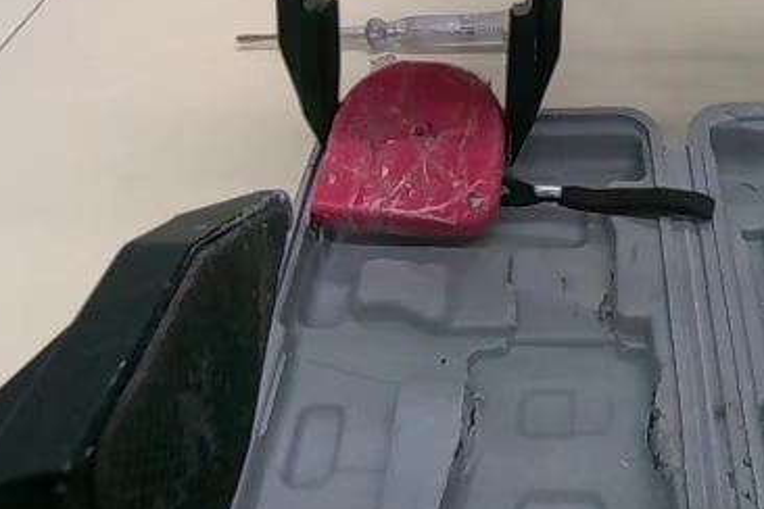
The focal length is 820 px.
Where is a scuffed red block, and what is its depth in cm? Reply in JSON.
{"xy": [414, 151], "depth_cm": 25.3}
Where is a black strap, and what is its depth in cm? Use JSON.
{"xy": [648, 203], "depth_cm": 25.0}
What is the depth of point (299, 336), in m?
0.236
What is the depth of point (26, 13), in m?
0.413
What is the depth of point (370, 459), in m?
0.209
